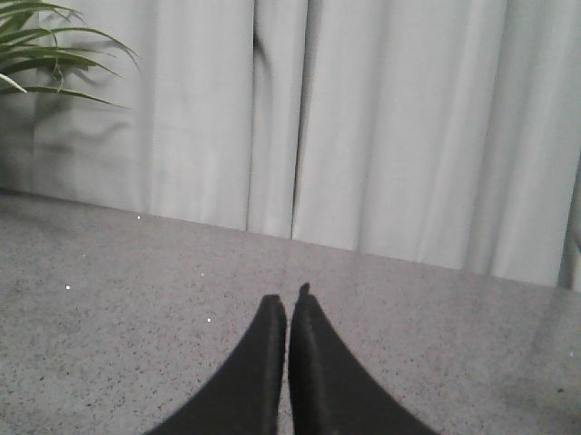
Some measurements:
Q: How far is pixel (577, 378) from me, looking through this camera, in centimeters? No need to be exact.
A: 43 cm.
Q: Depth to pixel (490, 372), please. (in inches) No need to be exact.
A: 17 in.
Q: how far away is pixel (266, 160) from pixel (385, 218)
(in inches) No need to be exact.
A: 8 in.
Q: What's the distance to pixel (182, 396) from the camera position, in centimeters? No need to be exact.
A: 34 cm.
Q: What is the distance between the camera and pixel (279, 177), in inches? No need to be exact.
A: 27 in.
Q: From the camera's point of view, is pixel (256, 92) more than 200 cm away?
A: No.
